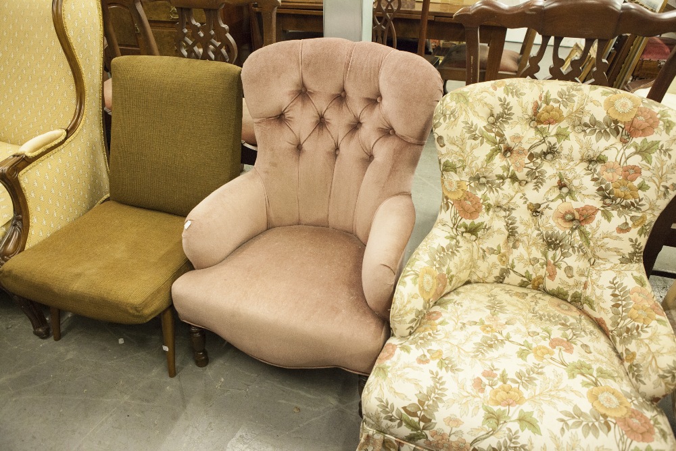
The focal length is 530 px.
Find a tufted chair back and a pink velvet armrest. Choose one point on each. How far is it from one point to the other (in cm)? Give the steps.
Tufted chair back: pixel (335, 129), depth ≈ 158.3 cm
Pink velvet armrest: pixel (386, 251), depth ≈ 131.3 cm
Offset in the image plane ≈ 37.1 cm
Depth offset = 158.3 - 131.3 = 27.0 cm
Straight-line distance = sqrt(offset in the image plane^2 + depth offset^2) = sqrt(37.1^2 + 27.0^2) = 45.9 cm
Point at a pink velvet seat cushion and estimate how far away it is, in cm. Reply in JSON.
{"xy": [288, 300], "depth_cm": 137.5}
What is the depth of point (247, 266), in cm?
147.9
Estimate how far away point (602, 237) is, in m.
1.281
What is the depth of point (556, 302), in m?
1.351
